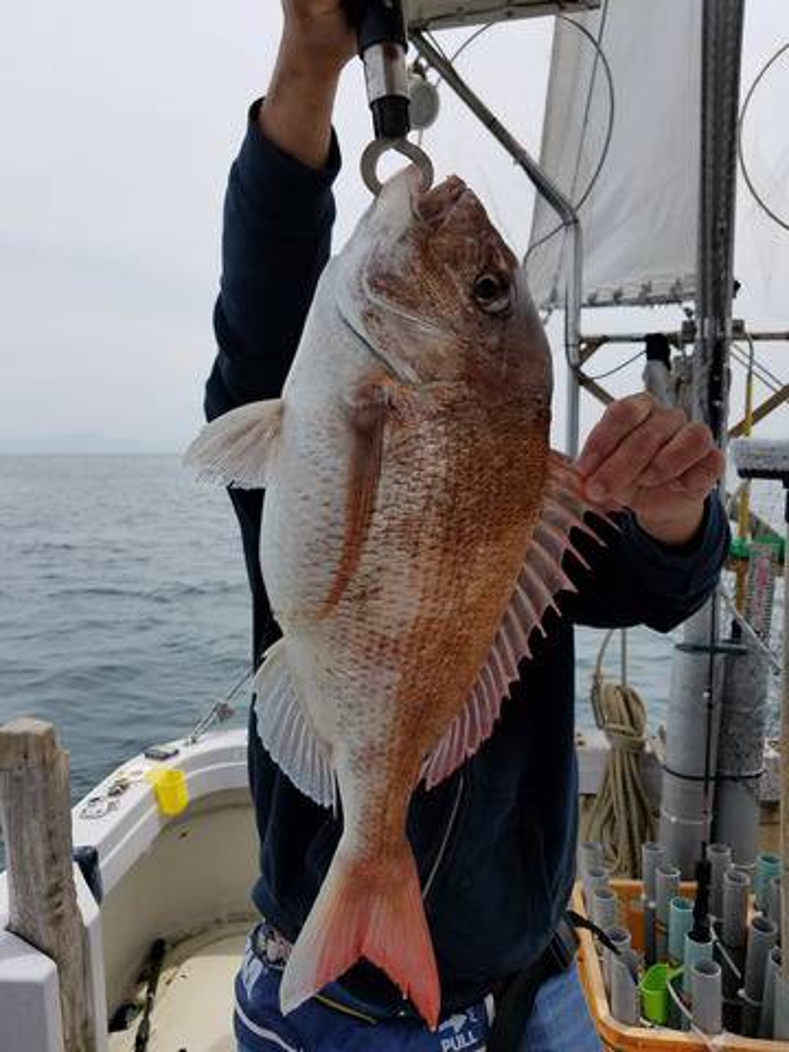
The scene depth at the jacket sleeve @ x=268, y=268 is 1.19 meters.
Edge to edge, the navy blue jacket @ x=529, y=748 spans 0.49 meters.
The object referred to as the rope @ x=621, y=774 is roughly 0.43 meters long.
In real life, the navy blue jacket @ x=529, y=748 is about 0.86 meters long.
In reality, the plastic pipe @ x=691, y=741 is 0.08 meters wide.
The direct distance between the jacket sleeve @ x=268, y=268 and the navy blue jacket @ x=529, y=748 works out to 0.54 meters.
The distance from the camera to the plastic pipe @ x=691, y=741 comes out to 2.06 meters.
